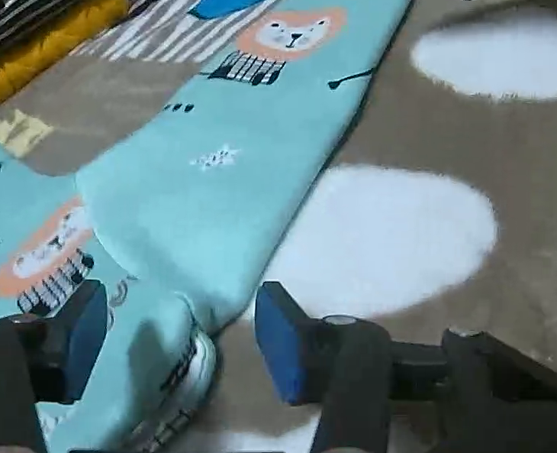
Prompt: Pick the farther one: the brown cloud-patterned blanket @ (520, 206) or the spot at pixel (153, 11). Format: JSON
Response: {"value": "spot at pixel (153, 11)"}

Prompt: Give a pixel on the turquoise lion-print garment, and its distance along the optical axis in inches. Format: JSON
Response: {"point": [215, 145], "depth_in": 10}

